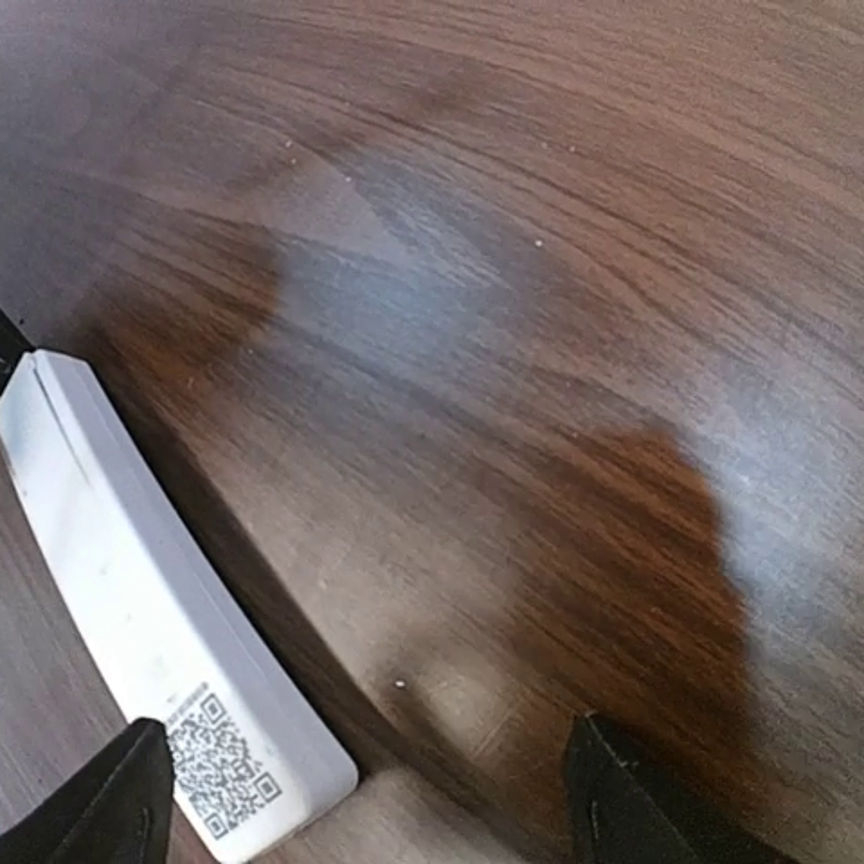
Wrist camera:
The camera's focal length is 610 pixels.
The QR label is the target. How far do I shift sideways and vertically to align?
The gripper is lined up with the QR label once it moves 3.0 cm left and 2.5 cm down.
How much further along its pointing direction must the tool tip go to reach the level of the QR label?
Looking down the gripper's axis, the fingertips are behind the QR label by 0.9 cm.
